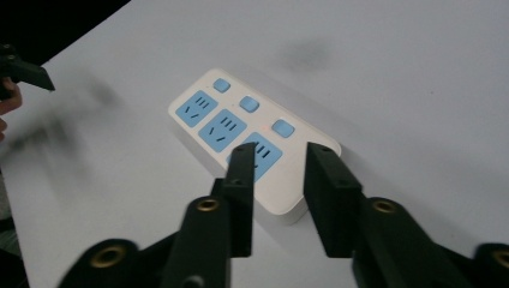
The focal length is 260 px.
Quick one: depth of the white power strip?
23.6 cm

